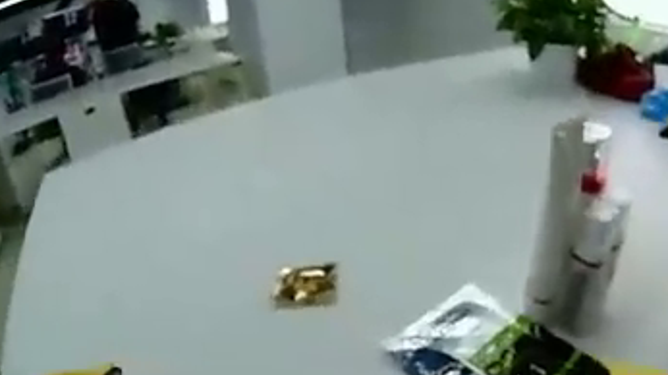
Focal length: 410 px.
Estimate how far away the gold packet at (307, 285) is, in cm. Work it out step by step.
Physical size ≈ 6.6 cm
Edge pixels: (274, 288), (336, 283)
Size in pixels = √((336 - 274)² + (288 - 283)²) = 62 px
Depth = focal length · physical size / size in pixels = 410 · 6.6 / 62 = 43.6 cm
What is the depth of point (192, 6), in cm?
453.4
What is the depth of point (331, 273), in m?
0.438
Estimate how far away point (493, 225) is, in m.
0.479
